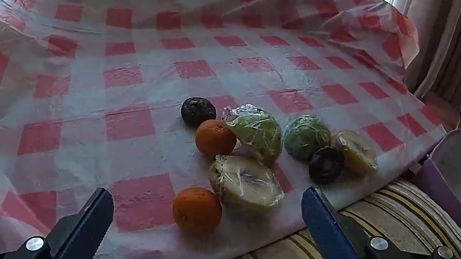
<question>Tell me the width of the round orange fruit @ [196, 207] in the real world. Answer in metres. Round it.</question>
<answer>It's about 0.04m across.</answer>
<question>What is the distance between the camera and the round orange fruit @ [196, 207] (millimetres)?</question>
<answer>183mm.</answer>
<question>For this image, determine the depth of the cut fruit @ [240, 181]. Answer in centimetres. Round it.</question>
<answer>Around 20cm.</answer>
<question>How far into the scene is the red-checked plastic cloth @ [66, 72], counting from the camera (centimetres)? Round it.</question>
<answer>The camera is 37cm from the red-checked plastic cloth @ [66, 72].</answer>
